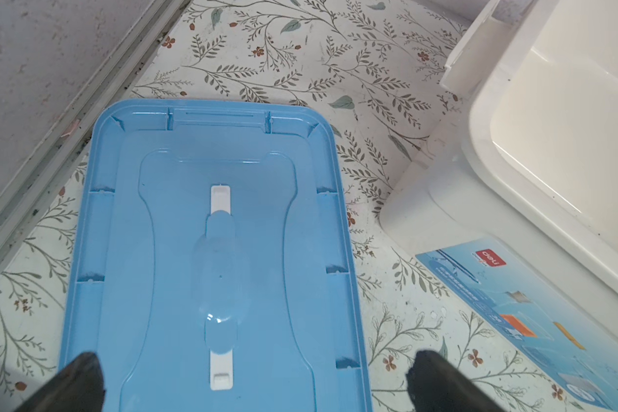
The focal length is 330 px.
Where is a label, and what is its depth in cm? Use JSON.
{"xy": [547, 327], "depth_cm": 25.0}
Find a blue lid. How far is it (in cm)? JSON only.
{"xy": [212, 300], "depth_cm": 28.9}
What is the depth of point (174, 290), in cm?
28.8
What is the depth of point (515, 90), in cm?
34.4
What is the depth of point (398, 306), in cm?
31.8
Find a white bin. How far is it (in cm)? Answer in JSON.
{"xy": [596, 158], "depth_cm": 33.9}
